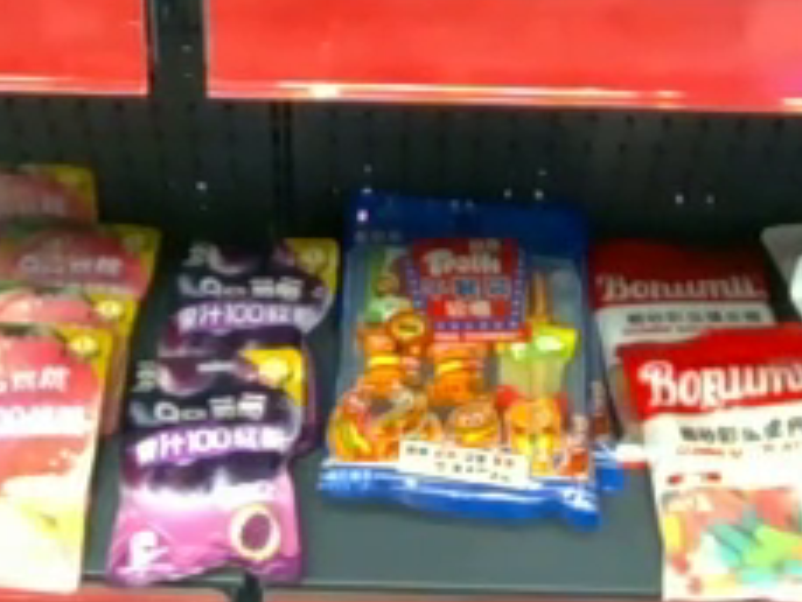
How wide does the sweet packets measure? 15.6 centimetres
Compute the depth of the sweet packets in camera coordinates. 70.8 centimetres
